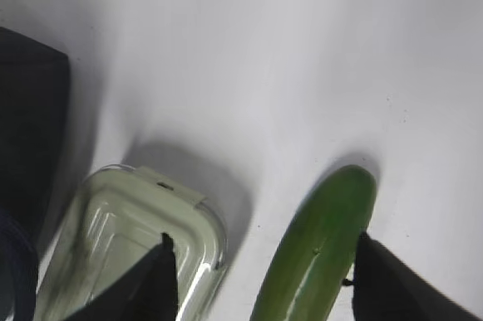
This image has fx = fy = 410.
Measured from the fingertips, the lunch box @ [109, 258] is 17.1 cm away.
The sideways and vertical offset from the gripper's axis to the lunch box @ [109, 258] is 9.6 cm left and 7.6 cm down.
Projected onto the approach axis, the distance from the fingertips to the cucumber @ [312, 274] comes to 10.5 cm.
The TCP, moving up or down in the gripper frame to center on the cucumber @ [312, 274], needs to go 8.2 cm down.
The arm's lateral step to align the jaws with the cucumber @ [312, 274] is 3.1 cm right.
